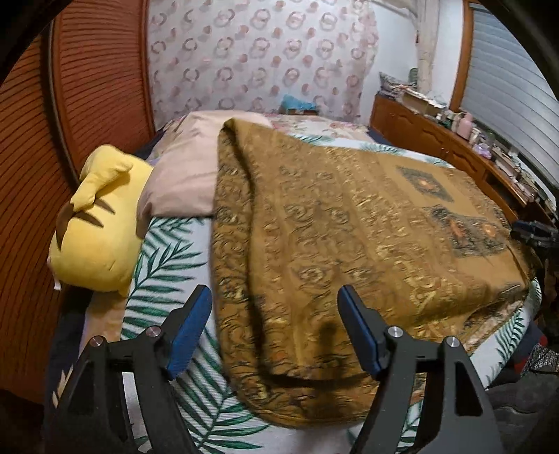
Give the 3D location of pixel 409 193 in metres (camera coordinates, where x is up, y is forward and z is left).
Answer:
(0.059, 0.254, -0.187)

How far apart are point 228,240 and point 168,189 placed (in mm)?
95

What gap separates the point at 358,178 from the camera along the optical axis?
0.259 m

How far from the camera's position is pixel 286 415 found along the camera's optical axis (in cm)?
8.9

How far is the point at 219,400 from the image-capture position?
0.096m

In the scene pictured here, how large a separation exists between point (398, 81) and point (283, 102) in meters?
1.253

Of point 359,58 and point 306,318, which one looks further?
point 359,58

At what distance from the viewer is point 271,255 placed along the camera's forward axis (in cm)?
14.9

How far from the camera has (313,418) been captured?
0.288 feet

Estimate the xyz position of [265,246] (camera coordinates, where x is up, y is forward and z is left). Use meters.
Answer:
(-0.008, 0.153, 0.006)

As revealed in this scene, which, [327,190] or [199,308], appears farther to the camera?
[327,190]

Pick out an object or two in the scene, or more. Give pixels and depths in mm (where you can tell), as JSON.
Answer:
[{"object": "wooden cabinet", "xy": [454, 140]}, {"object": "sheet", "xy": [168, 272], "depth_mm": 156}, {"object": "golden-brown patterned cloth", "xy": [349, 227], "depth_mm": 188}, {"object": "reddish wooden panel", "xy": [87, 87]}, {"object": "pink pillow", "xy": [185, 175], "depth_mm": 211}, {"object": "yellow plush cushion", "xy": [98, 227], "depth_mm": 310}]

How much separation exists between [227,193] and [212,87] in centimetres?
194.8

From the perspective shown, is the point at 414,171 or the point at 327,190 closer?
the point at 327,190

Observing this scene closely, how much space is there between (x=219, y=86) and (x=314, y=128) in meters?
1.114

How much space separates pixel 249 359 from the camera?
108 mm

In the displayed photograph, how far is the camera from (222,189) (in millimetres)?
200

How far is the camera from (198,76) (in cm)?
146.0
